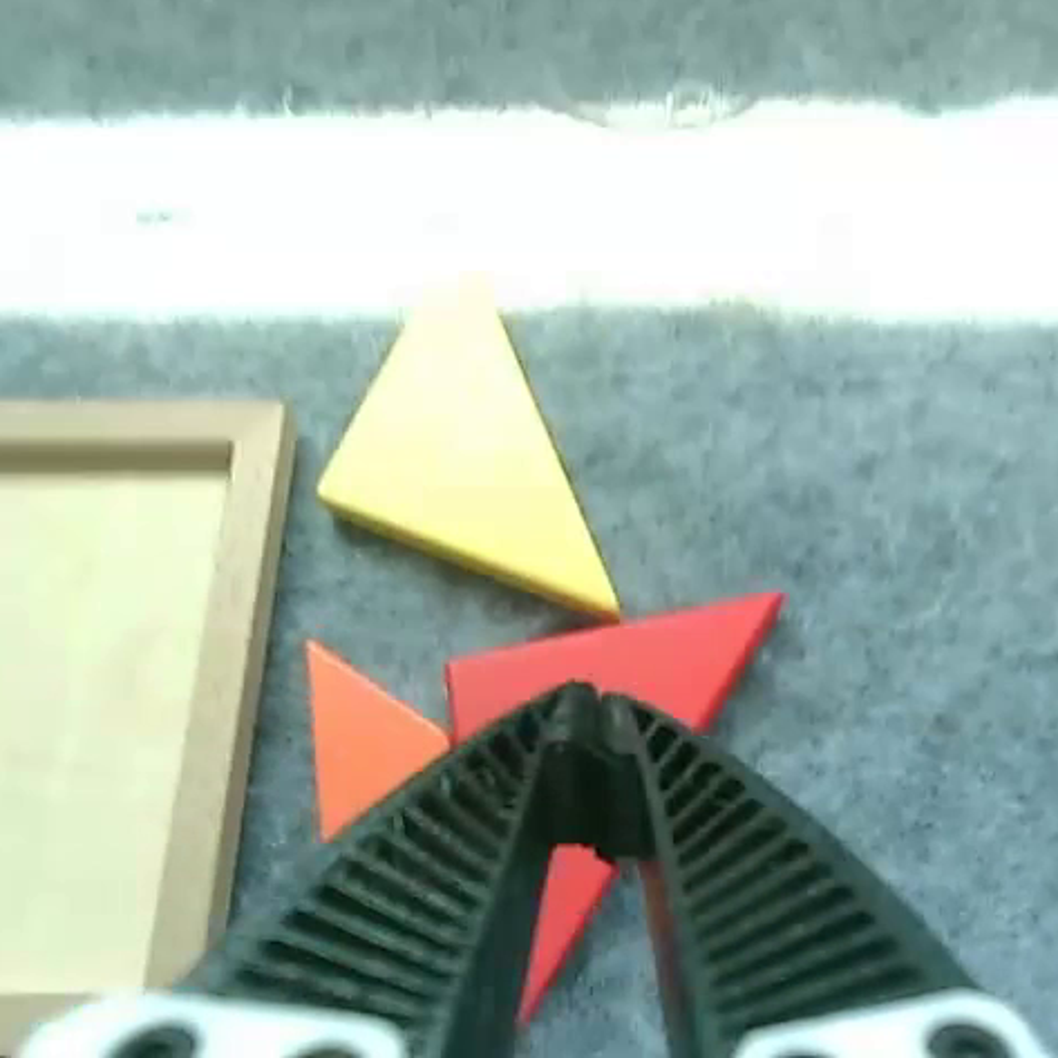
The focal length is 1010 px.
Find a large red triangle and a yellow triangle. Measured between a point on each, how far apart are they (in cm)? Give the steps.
Large red triangle: at (678, 660), depth ~ 18.9 cm
Yellow triangle: at (446, 466), depth ~ 20.2 cm
Gap in the image plane ~ 6.0 cm
Depth gap = 20.2 - 18.9 = 1.3 cm
Straight-line distance = sqrt(gap in the image plane**2 + depth gap**2) = sqrt(6.0**2 + 1.3**2) = 6.1 cm
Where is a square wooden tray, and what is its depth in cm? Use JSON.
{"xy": [104, 533], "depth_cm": 20.1}
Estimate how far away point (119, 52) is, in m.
0.247
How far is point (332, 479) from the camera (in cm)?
20.1
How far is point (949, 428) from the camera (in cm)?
21.9
